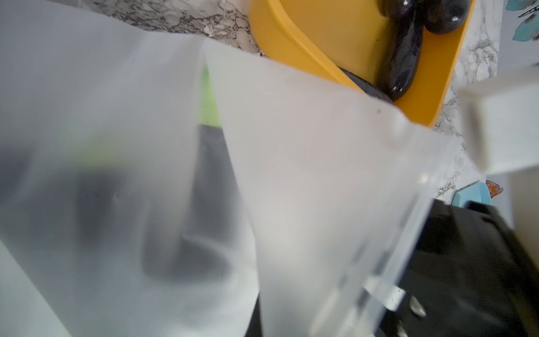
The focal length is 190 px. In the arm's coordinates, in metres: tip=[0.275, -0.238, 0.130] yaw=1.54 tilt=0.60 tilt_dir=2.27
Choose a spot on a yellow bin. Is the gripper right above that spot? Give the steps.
Yellow bin: pixel (317, 35)
Where the gripper would land: (220, 213)
Gap right in the picture: about 0.114 m
Gap up in the picture: about 0.190 m
Picture right, in the arm's axes = (cos(yaw), sin(yaw)) = (cos(1.54), sin(1.54)) = (0.031, 1.000)
Picture up, in the arm's axes = (-sin(yaw), cos(yaw)) = (-1.000, 0.031)
Move = gap right * picture right + gap up * picture up = 0.114 * (0.031, 1.000) + 0.190 * (-1.000, 0.031) = (-0.186, 0.120) m
Target = tip + move = (0.275, -0.238) + (-0.186, 0.120) = (0.089, -0.118) m
Length of the move = sqrt((-0.186)^2 + 0.120^2) = 0.221 m
Lined up (within 0.02 m)? 0.221 >= 0.02, so no
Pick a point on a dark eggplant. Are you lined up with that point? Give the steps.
Dark eggplant: pixel (397, 70)
Where the gripper would land: (220, 213)
Gap right in the picture: about 0.211 m
Gap up in the picture: about 0.157 m
Picture right, in the arm's axes = (cos(yaw), sin(yaw)) = (cos(1.54), sin(1.54)) = (0.031, 1.000)
Picture up, in the arm's axes = (-sin(yaw), cos(yaw)) = (-1.000, 0.031)
Move = gap right * picture right + gap up * picture up = 0.211 * (0.031, 1.000) + 0.157 * (-1.000, 0.031) = (-0.150, 0.216) m
Target = tip + move = (0.275, -0.238) + (-0.150, 0.216) = (0.125, -0.022) m
Length of the move = sqrt((-0.150)^2 + 0.216^2) = 0.263 m
Lined up (within 0.02 m)? 0.263 >= 0.02, so no
